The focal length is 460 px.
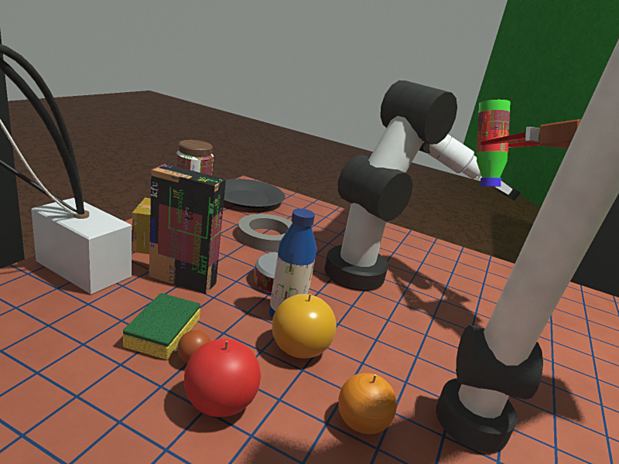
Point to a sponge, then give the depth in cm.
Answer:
(161, 325), 56.4 cm

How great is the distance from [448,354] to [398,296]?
14.6cm

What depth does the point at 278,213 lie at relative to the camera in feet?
3.303

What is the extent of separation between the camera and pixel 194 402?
0.462m

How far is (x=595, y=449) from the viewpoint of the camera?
1.747 ft

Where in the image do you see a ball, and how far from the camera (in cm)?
[191,343], 53.1 cm

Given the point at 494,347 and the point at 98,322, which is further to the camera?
the point at 98,322

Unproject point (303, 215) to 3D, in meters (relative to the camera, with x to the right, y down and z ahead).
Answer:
(-0.008, -0.022, 0.601)

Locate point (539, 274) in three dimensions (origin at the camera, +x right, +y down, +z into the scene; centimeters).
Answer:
(20.6, 3.8, 41.4)

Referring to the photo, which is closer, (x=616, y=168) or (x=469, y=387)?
(x=616, y=168)

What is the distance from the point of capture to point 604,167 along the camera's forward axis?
35.6cm

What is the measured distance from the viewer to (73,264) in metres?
0.638

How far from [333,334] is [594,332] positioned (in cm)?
49.1

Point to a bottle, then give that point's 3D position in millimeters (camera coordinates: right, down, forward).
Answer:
(490, 130), at (271, -152, 692)

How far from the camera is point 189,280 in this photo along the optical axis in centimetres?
68.4

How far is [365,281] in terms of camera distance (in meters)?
0.758

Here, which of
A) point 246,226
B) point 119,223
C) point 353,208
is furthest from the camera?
point 246,226

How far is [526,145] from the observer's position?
26.99 inches

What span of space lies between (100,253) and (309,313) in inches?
11.84

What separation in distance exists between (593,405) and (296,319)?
407mm
